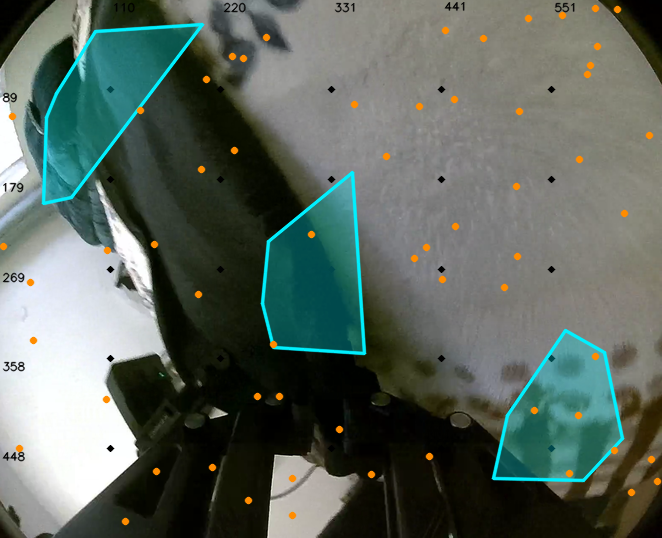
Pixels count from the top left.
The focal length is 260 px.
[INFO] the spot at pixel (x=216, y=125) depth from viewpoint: 3.8 inches.
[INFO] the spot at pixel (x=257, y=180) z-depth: 3.9 inches.
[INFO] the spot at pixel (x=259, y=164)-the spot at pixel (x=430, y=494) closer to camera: The spot at pixel (x=430, y=494).
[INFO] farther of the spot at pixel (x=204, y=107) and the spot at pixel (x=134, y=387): The spot at pixel (x=134, y=387).
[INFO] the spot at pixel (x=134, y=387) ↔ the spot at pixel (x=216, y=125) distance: 7.9 inches.
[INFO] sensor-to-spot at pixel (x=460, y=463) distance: 1.8 inches.
